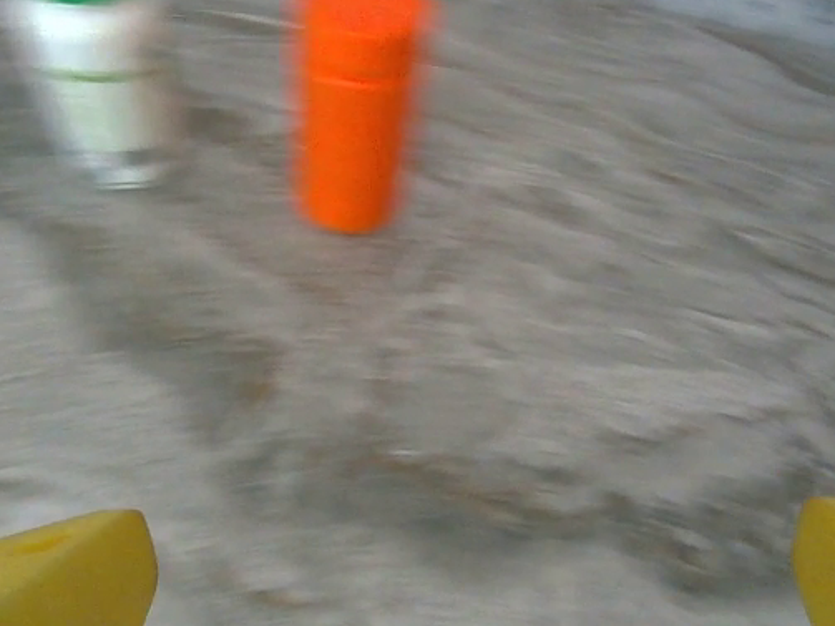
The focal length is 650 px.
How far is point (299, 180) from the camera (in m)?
0.327
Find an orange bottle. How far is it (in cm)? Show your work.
Pixel: (357, 92)
Edges: (294, 97), (417, 97)
Size in pixels = 417 - 294 = 123 px
True size ≈ 5.0 cm
Distance from the camera = focal length * true size / size in pixels = 650 * 5.0 / 123 = 26.4 cm
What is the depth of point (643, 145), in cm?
40.2
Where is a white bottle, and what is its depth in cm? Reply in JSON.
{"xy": [87, 50], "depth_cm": 24.2}
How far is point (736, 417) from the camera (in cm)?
29.7
